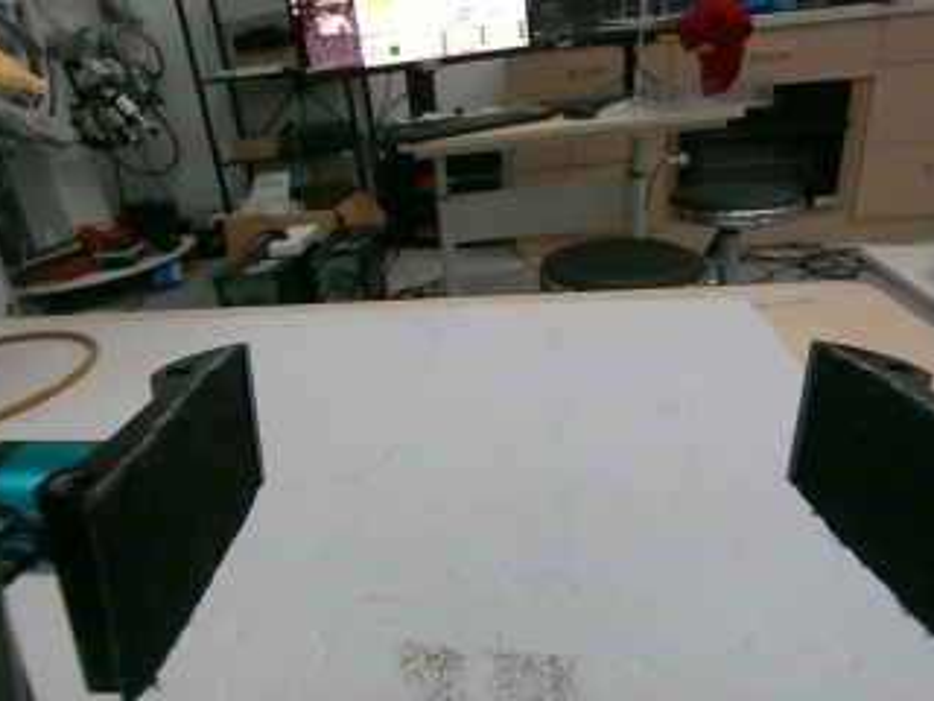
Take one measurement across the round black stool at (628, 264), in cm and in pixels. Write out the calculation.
True size ≈ 30.6 cm
Endpoints: (541, 264), (707, 264)
Size in the image = 707 − 541 = 166 px
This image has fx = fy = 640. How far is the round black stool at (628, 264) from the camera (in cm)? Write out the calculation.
Depth = focal length × true size / size in the image = 640 × 30.6 / 166 = 118.0 cm
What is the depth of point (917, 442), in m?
0.07
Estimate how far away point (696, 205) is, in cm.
149.6
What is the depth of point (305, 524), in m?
0.25
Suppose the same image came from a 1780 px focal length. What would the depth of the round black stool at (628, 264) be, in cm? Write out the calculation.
Depth = focal length × true size / size in the image = 1780 × 30.6 / 166 = 328.1 cm
